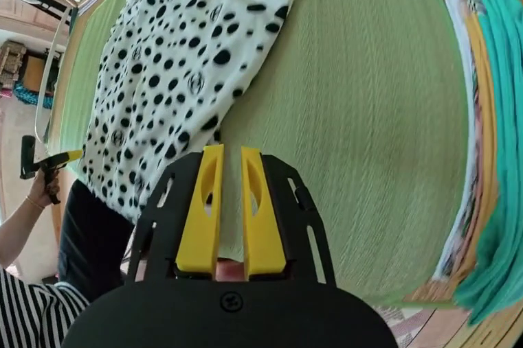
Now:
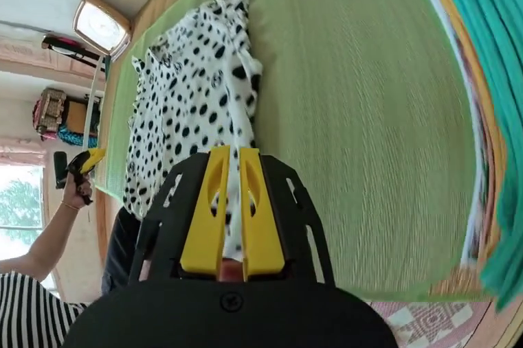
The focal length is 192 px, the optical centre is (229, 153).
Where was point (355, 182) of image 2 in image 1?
[351, 188]
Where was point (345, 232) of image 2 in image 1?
[333, 236]
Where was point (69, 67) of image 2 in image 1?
[32, 18]
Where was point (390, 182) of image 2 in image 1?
[384, 193]
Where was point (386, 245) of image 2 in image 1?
[371, 252]
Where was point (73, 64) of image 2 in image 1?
[38, 14]
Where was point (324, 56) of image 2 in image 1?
[337, 47]
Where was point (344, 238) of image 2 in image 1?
[331, 242]
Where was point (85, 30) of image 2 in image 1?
out of view
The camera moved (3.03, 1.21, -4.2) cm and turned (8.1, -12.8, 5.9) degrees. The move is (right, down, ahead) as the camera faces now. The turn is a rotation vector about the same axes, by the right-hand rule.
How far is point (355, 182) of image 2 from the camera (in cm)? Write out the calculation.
In image 1: (351, 188)
Lens distortion: too large to triangulate
Depth by eye: about 17.7 cm
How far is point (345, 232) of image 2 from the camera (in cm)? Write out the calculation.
In image 1: (333, 236)
Lens distortion: too large to triangulate
Depth by eye: about 17.6 cm
